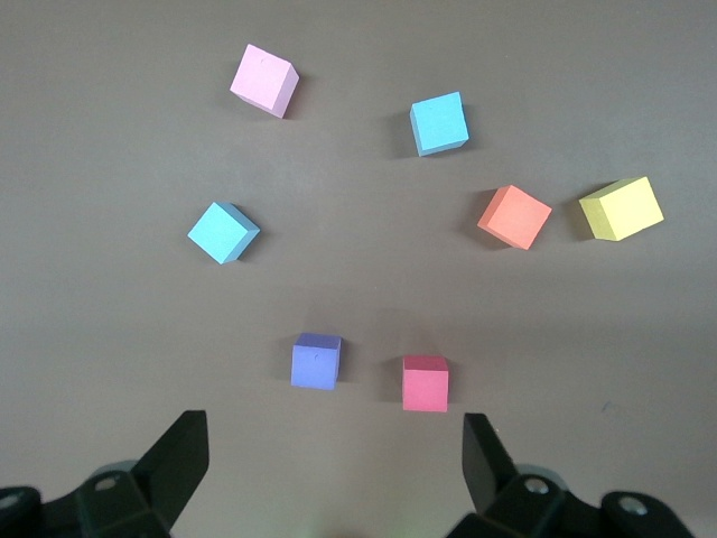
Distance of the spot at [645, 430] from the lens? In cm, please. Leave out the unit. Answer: 65
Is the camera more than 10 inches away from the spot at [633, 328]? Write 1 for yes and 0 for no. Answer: 1
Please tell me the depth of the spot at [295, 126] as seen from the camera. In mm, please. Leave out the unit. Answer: 614
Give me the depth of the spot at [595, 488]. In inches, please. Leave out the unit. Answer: 26
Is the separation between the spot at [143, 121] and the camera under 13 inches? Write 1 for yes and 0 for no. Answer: 0
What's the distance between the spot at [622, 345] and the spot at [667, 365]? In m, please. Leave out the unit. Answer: 0.07
